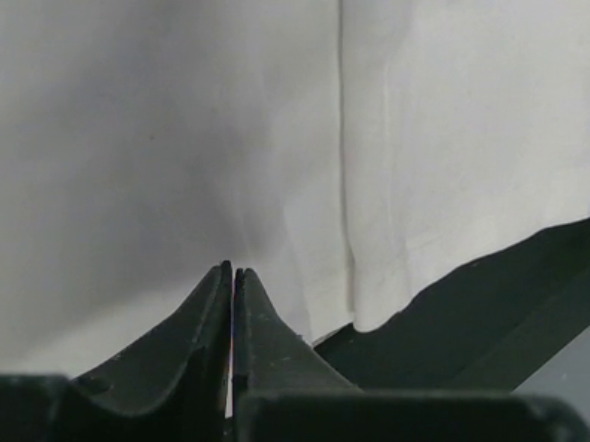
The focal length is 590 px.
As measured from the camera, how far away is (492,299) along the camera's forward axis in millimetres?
261

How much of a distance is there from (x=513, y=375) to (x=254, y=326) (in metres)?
0.24

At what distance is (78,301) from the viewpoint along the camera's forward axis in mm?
151

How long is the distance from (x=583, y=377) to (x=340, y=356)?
22.0 cm

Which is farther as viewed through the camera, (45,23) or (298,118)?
(298,118)

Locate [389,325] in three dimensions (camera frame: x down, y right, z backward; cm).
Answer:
(4.0, 3.6, -22.8)

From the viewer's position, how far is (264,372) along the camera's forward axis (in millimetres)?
83

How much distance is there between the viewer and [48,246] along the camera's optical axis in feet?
0.46

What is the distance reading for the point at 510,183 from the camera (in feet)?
0.73

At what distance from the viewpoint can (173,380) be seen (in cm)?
7.7

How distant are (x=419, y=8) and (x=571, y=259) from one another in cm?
16.9

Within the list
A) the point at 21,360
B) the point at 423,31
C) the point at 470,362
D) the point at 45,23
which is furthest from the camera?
the point at 470,362

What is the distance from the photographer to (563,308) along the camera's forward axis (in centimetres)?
30.4

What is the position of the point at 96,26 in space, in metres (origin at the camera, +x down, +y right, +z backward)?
(-0.042, -0.043, -0.123)

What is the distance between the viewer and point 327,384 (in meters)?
0.08

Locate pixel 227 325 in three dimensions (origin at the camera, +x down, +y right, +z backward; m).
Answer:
(0.020, -0.013, -0.111)

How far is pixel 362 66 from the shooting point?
168 millimetres

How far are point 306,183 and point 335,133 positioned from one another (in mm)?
18

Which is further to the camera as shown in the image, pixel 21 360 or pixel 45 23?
pixel 21 360

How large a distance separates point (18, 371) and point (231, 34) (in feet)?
0.34

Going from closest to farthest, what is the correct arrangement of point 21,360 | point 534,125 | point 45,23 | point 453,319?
1. point 45,23
2. point 21,360
3. point 534,125
4. point 453,319

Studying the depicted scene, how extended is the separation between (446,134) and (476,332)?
106 mm

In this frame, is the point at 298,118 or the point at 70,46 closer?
the point at 70,46
